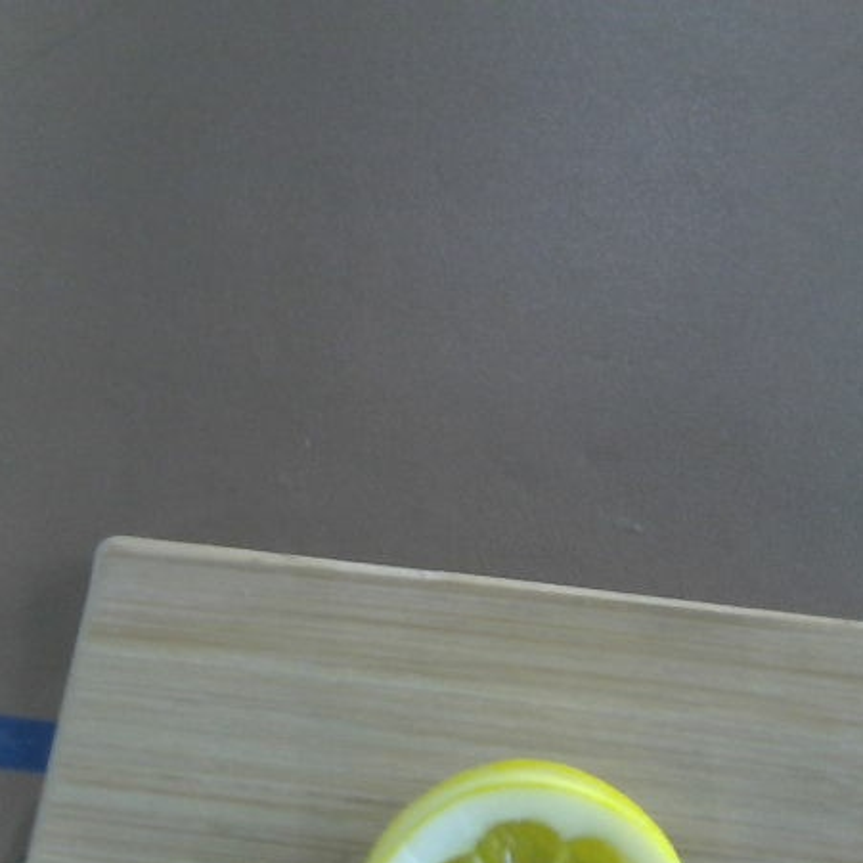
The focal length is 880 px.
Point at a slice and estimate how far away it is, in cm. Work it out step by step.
Location: (513, 840)
Edge pixels: (381, 839), (666, 839)
Size in the image = 666 - 381 = 285 px
Physical size ≈ 4.1 cm
Distance = focal length * physical size / size in the image = 880 * 4.1 / 285 = 12.7 cm
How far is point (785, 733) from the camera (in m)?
0.16
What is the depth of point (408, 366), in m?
0.20
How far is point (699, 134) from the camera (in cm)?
21.4
